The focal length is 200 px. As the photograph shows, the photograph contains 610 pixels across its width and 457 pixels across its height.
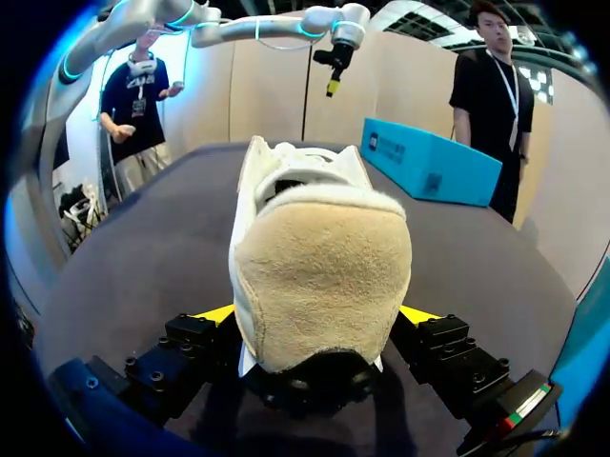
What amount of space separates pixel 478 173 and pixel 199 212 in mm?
590

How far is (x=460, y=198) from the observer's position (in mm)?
392

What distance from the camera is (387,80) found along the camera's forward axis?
1331mm

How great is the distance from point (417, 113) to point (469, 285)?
1.87m

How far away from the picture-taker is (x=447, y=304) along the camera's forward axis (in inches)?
6.43

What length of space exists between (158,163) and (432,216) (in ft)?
4.46

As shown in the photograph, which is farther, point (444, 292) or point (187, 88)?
point (187, 88)

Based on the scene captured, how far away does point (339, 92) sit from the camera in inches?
52.27

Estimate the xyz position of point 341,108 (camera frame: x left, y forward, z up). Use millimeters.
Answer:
(-193, 1411, 1036)

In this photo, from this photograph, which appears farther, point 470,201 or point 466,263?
point 470,201

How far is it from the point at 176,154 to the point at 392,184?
2151 mm

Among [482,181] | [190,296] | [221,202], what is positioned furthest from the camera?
[482,181]

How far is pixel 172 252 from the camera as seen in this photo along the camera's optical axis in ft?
0.61

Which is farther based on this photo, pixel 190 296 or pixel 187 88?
pixel 187 88

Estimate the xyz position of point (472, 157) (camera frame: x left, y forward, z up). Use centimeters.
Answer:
(-34.9, 33.1, 17.3)

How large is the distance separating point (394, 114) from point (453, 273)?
180.9 cm

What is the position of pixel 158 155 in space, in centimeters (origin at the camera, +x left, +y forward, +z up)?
(96.9, 86.4, 47.7)

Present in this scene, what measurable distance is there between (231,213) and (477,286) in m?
0.34

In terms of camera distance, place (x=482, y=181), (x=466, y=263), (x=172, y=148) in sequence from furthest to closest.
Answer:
(x=172, y=148) → (x=482, y=181) → (x=466, y=263)

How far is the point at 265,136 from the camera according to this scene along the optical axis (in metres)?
1.54

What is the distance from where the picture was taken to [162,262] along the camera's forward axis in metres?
0.17

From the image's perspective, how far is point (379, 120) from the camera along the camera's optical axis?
1.617 feet

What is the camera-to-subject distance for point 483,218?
35.8 centimetres
